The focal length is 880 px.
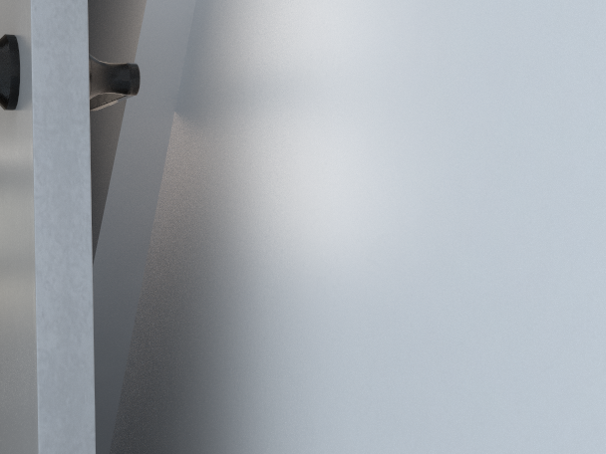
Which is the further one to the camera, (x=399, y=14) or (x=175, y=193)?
(x=175, y=193)

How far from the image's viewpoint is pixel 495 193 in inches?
17.9

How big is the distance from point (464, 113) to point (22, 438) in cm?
46

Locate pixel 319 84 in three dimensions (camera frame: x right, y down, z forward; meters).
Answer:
(0.01, -0.10, 0.64)

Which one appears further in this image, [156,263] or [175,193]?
[156,263]

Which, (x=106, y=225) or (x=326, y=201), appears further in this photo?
(x=106, y=225)

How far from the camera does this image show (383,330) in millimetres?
568

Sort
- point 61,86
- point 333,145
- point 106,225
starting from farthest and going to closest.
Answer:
point 106,225, point 61,86, point 333,145

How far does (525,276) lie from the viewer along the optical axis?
0.44 metres

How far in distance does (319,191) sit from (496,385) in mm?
232

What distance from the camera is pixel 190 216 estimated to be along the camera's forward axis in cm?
91

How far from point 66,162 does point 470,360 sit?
350 millimetres

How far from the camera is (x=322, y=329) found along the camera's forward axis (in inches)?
25.5

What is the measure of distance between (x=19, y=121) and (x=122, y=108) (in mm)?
215

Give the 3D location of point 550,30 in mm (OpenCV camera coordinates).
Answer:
(120, -95, 411)

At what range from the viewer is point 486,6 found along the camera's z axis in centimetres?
46

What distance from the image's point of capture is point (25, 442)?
72cm

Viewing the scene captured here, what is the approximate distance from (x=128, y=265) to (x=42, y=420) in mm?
391

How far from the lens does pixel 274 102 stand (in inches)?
28.1

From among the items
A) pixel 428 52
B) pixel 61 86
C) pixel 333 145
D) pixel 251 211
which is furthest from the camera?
pixel 251 211

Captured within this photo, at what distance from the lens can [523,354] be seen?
0.44m

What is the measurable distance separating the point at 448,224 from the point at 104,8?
60cm

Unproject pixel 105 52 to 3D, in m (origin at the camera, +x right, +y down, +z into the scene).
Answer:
(-0.21, -0.19, 0.97)
